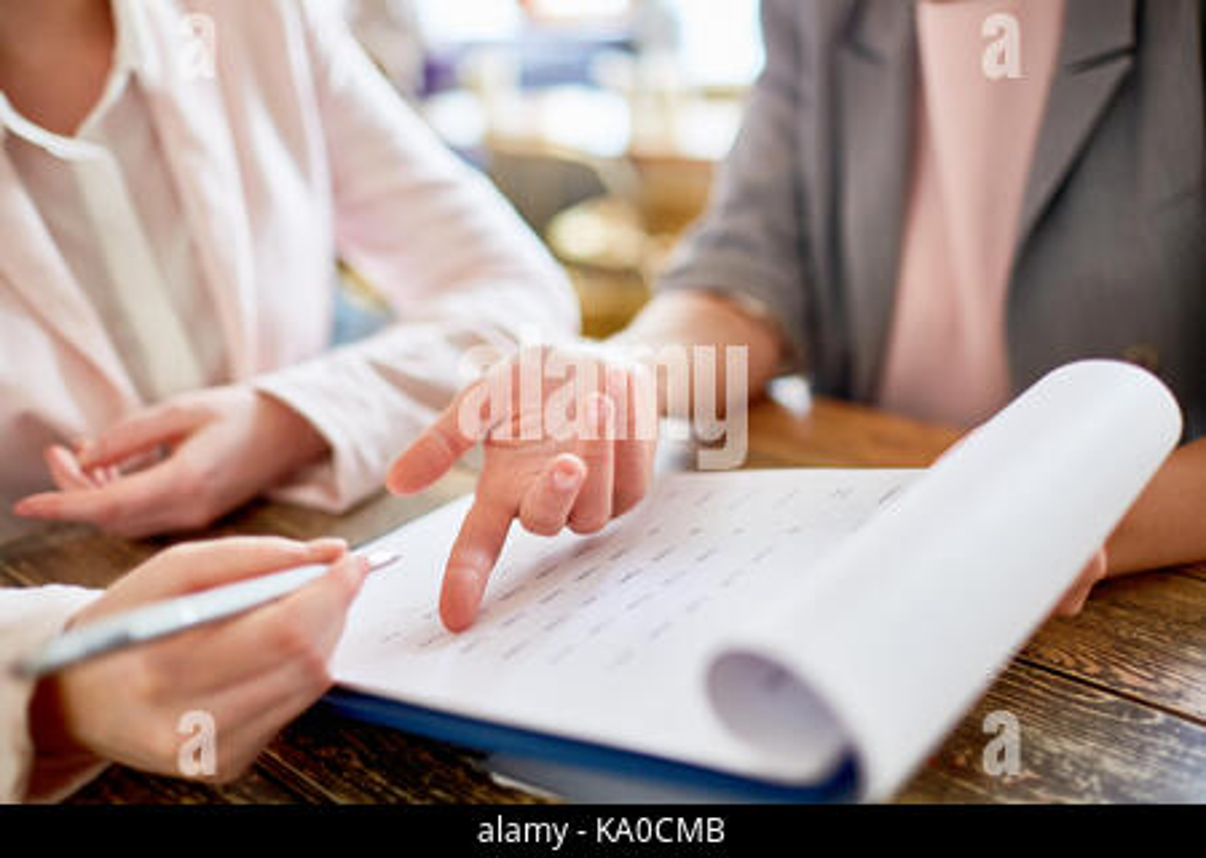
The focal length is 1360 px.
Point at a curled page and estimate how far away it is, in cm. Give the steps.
Position in the image: (947, 577)
Endpoints: (759, 749), (1161, 384)
Size in pixels = √((1161 − 759)² + (749 − 384)²) = 543 px
True size ≈ 18.9 cm
Distance = focal length × true size / size in pixels = 1360 × 18.9 / 543 = 47.3 cm
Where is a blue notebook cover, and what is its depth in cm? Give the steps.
Position in the image: (590, 754)
Endpoints: (322, 701), (853, 797)
Size in pixels = √((853 − 322)² + (797 − 701)²) = 540 px
True size ≈ 19.7 cm
Distance = focal length × true size / size in pixels = 1360 × 19.7 / 540 = 49.6 cm
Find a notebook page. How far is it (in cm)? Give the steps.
Position in the image: (615, 615)
Endpoints: (336, 674), (904, 486)
Size in pixels = √((904 − 336)² + (674 − 486)²) = 598 px
True size ≈ 25.4 cm
Distance = focal length × true size / size in pixels = 1360 × 25.4 / 598 = 57.8 cm
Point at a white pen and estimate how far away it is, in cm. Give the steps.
Position in the image: (172, 618)
Endpoints: (12, 666), (397, 556)
Size in pixels = √((397 − 12)² + (666 − 556)²) = 400 px
True size ≈ 13.6 cm
Distance = focal length × true size / size in pixels = 1360 × 13.6 / 400 = 46.2 cm
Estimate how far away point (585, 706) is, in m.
0.50
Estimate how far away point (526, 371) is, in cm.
70.3
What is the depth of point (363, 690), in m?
0.55
